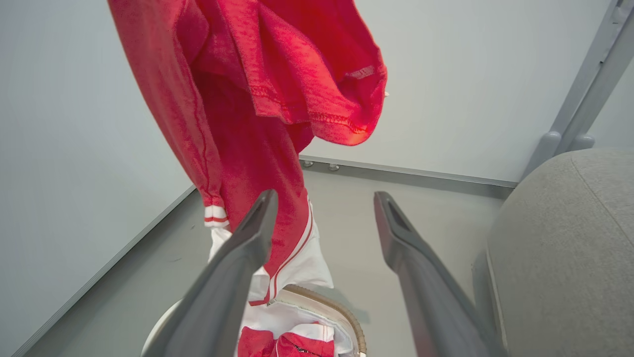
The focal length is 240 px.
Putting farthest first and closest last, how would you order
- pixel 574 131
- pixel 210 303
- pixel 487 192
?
pixel 487 192, pixel 574 131, pixel 210 303

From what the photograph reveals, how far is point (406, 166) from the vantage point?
2.422 ft

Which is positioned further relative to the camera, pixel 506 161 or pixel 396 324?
pixel 506 161

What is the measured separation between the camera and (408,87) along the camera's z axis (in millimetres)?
601

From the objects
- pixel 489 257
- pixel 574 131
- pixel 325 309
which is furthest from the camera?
pixel 574 131

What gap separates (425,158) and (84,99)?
0.820 meters

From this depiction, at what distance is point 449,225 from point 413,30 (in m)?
0.494

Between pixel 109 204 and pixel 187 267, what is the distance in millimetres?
238

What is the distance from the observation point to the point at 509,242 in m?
0.380

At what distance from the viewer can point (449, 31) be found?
19.94 inches

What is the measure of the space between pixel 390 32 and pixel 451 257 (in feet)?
1.782

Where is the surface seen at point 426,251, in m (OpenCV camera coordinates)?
(0.035, 0.024, 0.077)

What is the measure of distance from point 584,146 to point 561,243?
0.444m

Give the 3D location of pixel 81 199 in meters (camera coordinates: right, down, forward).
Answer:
(-0.487, 0.045, 0.485)

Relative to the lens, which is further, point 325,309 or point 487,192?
point 487,192

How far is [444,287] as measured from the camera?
0.066 meters

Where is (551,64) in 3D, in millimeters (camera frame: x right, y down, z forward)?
(486, -234, 480)

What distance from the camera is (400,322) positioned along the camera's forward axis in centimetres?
47.9

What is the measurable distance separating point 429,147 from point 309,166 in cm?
42.7

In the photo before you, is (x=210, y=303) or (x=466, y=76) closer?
(x=210, y=303)

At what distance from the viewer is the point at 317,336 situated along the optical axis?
0.379 meters

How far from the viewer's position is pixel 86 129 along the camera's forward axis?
0.476 m

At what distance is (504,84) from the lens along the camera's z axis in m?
0.530
